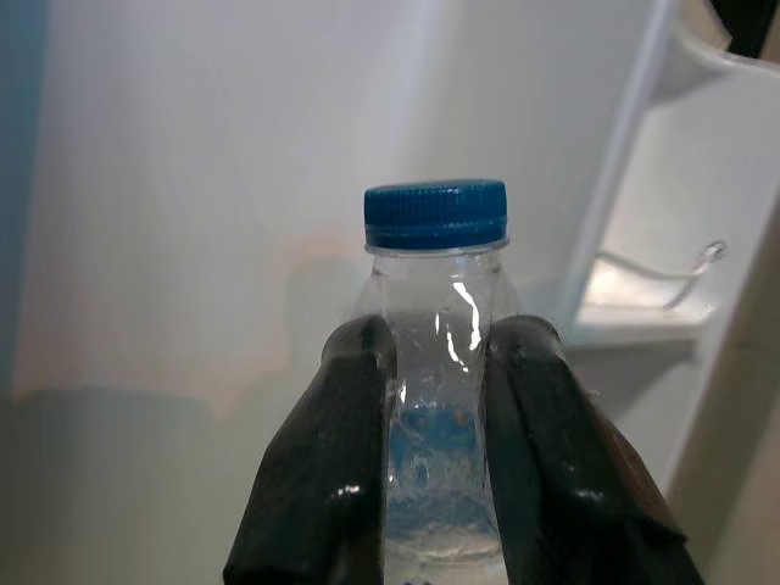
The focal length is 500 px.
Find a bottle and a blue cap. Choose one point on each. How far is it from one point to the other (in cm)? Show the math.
Bottle: pixel (434, 230), depth ≈ 8.9 cm
Blue cap: pixel (461, 212), depth ≈ 8.8 cm
Difference in the image plane ≈ 0.6 cm
Depth difference = 8.9 − 8.8 = 0.1 cm
Total distance = √(difference in the image plane² + depth difference²) = √(0.6² + 0.1²) = 0.6 cm
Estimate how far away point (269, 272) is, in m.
0.13
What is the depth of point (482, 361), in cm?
9.4
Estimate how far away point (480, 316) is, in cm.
9.6
